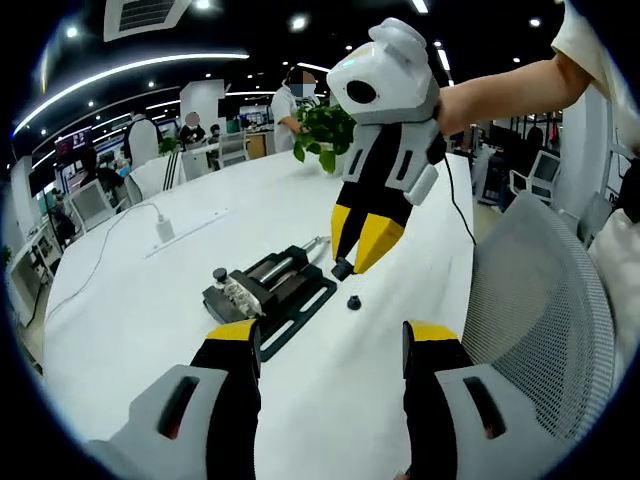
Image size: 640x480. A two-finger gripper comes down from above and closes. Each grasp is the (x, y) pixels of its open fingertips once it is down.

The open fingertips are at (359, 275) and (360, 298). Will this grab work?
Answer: No

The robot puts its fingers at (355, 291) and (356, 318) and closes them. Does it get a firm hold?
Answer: Yes

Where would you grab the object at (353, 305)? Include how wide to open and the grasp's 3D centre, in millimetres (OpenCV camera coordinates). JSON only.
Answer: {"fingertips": [[350, 291], [359, 317]], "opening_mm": 47, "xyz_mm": [35, 91, 265]}

